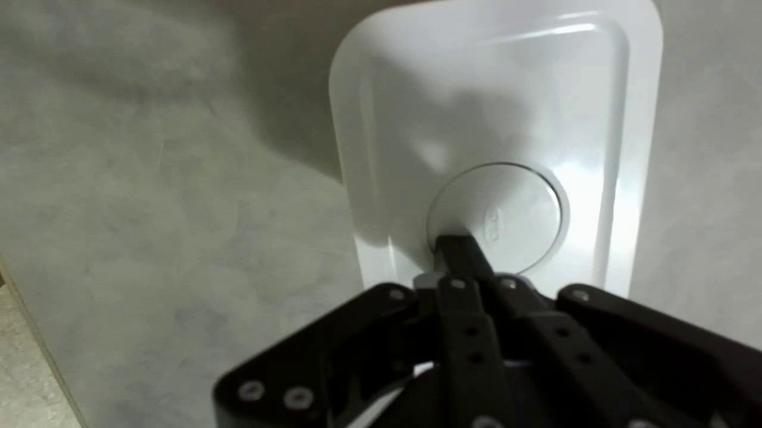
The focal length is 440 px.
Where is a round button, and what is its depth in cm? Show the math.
Pixel: (518, 214)
Edges: (443, 189), (557, 239)
Size in pixels = sqrt((557 - 443)**2 + (239 - 189)**2) = 124 px
Real size ~ 4.9 cm
Distance from the camera = focal length * real size / size in pixels = 440 * 4.9 / 124 = 17.4 cm
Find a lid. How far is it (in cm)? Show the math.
Pixel: (452, 107)
Edges: (337, 146), (650, 148)
Size in pixels = sqrt((650 - 337)**2 + (148 - 146)**2) = 313 px
Real size ~ 10.9 cm
Distance from the camera = focal length * real size / size in pixels = 440 * 10.9 / 313 = 15.3 cm
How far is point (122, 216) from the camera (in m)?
0.34
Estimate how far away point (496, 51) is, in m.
0.14
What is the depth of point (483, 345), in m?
0.09
